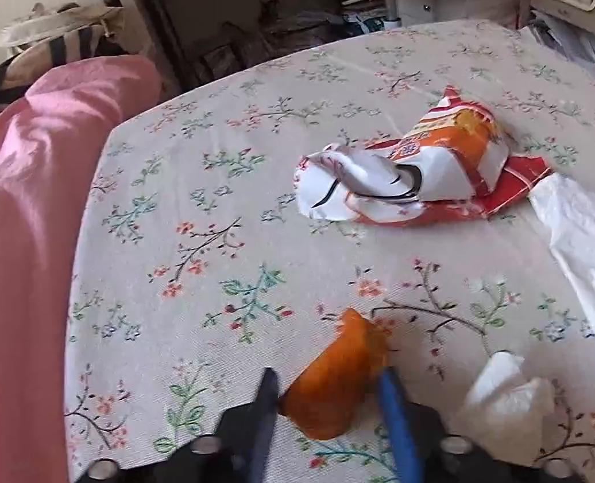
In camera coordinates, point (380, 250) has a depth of 16 cm.
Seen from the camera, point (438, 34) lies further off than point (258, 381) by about 20 cm.
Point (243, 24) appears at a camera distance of 137 cm.
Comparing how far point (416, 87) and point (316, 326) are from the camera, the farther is point (416, 87).
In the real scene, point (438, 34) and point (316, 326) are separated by 37 cm, point to point.
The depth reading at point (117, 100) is 41 cm.
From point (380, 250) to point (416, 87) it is 17 cm.
